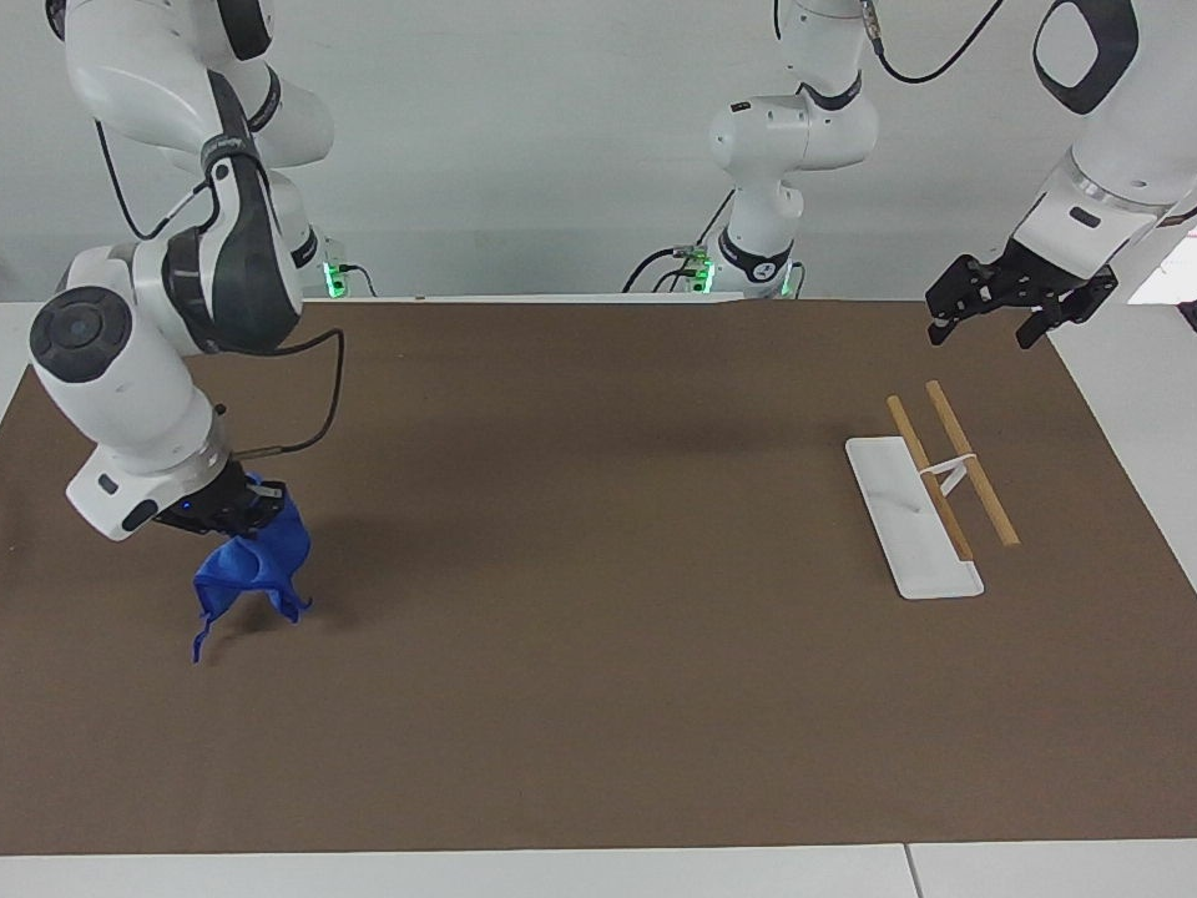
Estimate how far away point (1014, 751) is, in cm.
84.9
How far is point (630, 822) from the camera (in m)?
0.801
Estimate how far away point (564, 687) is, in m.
0.881
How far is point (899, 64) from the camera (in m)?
1.618
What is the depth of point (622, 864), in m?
0.777
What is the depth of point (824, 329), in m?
1.214
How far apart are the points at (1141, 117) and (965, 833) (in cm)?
68.7
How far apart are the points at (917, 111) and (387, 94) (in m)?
1.156
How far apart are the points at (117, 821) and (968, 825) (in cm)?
88.6
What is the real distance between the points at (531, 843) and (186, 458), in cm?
51.6
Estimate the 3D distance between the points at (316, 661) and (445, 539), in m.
0.216
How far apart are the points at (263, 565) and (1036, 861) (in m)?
0.850
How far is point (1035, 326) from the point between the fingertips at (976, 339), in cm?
5.0
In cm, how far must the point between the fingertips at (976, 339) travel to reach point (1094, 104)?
25.4
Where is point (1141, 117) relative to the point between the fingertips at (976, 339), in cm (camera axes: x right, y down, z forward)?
-2.8, -11.9, -24.0
